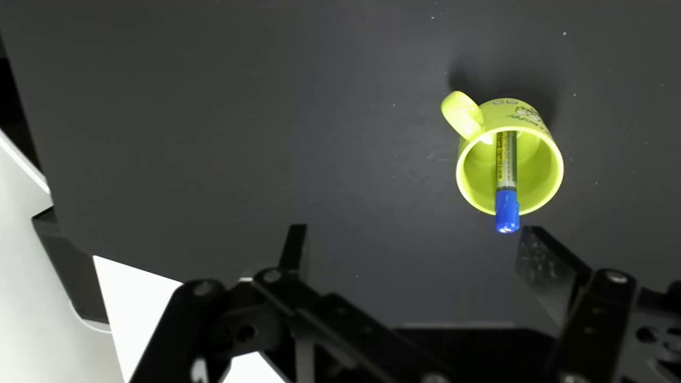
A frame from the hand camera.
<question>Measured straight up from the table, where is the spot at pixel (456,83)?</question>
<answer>It's 0.0 centimetres up.</answer>
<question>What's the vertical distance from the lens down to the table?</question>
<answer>The camera is at 43.2 centimetres.</answer>
